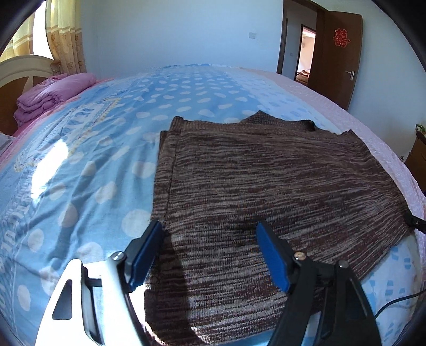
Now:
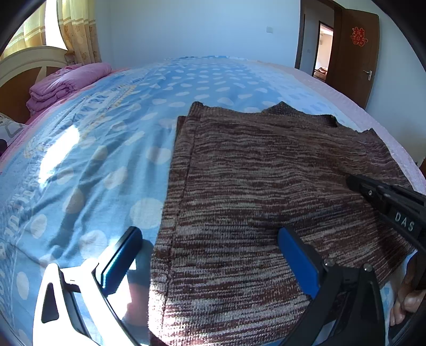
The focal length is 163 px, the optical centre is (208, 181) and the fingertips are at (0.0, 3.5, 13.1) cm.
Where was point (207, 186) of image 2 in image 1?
[187, 197]
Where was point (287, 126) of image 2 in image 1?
[264, 133]
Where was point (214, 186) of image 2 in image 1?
[194, 197]
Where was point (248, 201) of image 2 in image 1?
[223, 207]
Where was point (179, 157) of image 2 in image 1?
[161, 172]
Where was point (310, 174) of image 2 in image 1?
[286, 176]
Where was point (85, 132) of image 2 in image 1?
[73, 147]
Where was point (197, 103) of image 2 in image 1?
[177, 117]
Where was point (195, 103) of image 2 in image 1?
[175, 118]
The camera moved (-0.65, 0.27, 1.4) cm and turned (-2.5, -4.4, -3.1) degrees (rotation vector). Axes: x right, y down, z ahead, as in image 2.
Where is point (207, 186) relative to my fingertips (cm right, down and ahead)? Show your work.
In image 1: (187, 197)
Lens distortion: small
Without the rotation = (187, 197) rotated by (2.5, 4.4, 3.1) degrees = (199, 189)
Parallax in x = 199 - 207 = -8 px, too small to triangulate
Depth by eye ≈ 12.5 cm
Right of the camera = (x - centre x) × depth / focal length = (207 - 208) × 12.5 / 163 = -0.1 cm
Down from the camera = (y - centre y) × depth / focal length = (186 - 181) × 12.5 / 163 = 0.4 cm
From the fingertips = (right, down, depth) - fingertips = (-0.1, 0.4, 12.5) - (0.0, 3.5, 13.1) = (-0.1, -3.1, -0.6) cm
Would closing now pinch that exact spot? no
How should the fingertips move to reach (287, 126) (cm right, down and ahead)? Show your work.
In image 1: (264, 133)
Lens distortion: too large to triangulate
Depth by eye ≈ 18.3 cm
Right of the camera ≈ 10.2 cm
Down from the camera ≈ -7.1 cm
From the fingertips = (right, down, depth) - fingertips = (10.2, -7.1, 18.3) - (0.0, 3.5, 13.1) = (10.2, -10.6, 5.2) cm
Would closing now pinch that exact spot? no
